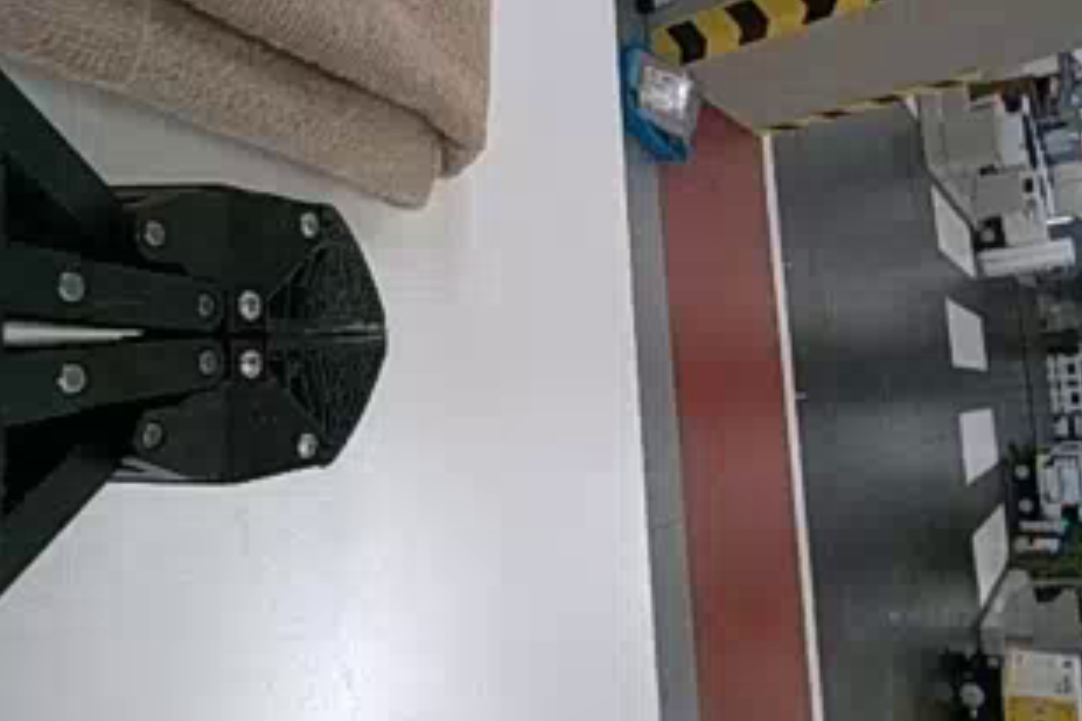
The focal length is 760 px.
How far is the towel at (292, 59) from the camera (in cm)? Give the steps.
Actual span ≈ 13.5 cm
Edge pixels: (15, 59), (488, 59)
Span in pixels = 488 - 15 = 473 px
Distance = focal length * actual span / span in pixels = 760 * 13.5 / 473 = 21.7 cm
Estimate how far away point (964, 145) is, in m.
6.24
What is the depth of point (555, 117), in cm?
38.3
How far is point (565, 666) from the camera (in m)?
0.34
